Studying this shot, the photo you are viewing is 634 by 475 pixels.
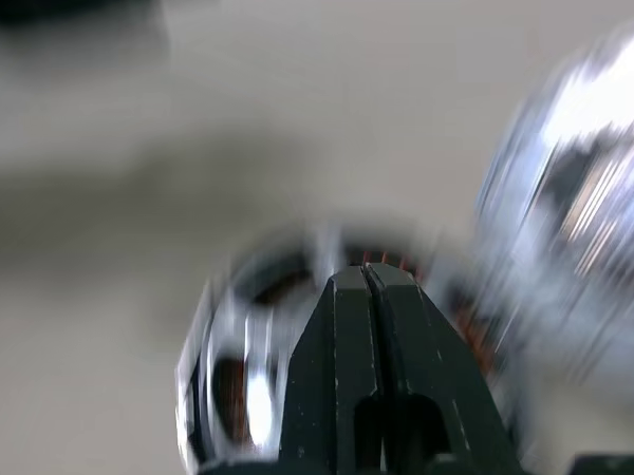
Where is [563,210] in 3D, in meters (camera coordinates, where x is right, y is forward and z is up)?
(0.070, 0.117, 0.008)

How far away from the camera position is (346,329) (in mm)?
71

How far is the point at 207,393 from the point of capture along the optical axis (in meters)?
0.11

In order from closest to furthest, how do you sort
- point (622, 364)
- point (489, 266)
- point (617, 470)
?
point (617, 470) → point (622, 364) → point (489, 266)

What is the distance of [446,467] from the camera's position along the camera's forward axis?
0.05 m

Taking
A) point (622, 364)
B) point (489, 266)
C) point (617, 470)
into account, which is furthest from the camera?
point (489, 266)

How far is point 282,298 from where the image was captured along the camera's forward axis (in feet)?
0.42

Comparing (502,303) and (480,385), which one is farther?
(502,303)

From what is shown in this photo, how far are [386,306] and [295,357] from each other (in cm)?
1.9

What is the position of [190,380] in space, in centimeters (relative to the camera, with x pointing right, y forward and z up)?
(-3.4, 11.3, -3.9)

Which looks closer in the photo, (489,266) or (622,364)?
(622,364)

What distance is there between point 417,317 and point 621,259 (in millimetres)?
71

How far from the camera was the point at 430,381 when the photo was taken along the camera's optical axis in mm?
62

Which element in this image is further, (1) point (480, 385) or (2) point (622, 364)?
(2) point (622, 364)

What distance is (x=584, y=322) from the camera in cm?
10.8

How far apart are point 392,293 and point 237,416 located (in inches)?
2.36

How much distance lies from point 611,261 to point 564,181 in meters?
0.03

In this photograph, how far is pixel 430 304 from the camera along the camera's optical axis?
0.08 metres

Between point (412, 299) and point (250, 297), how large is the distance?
0.06m

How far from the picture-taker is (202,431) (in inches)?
4.22

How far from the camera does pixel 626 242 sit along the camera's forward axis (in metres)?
0.11

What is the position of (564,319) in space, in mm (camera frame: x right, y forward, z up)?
(67, 111, -22)
